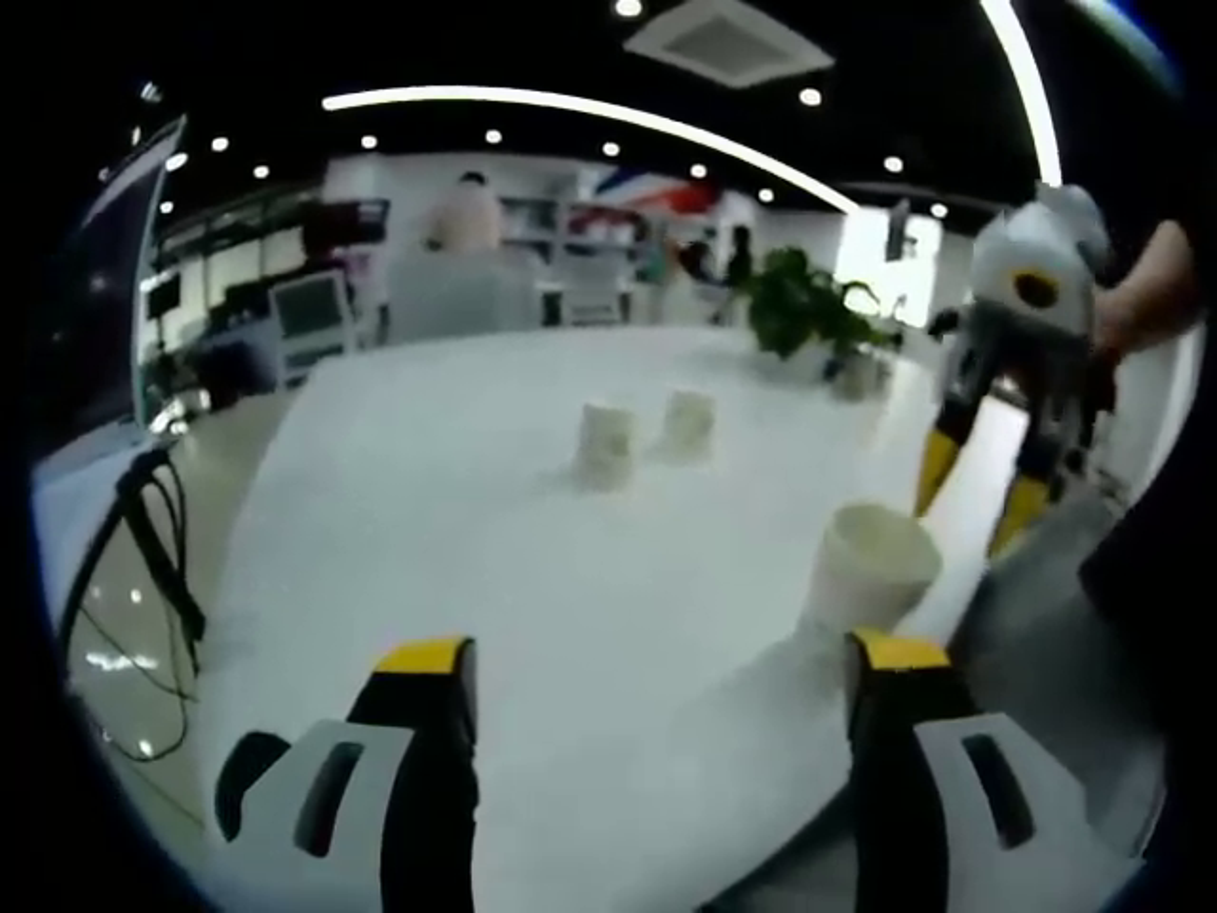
Question: Can the hand, opened 80 mm, get around the white cup at (605, 432)?
Answer: Yes.

Question: The white cup at (605, 432) to the green plant at (795, 309), how far? Answer in a sentence.
Answer: As the crow flies, the white cup at (605, 432) to the green plant at (795, 309) is 615 mm.

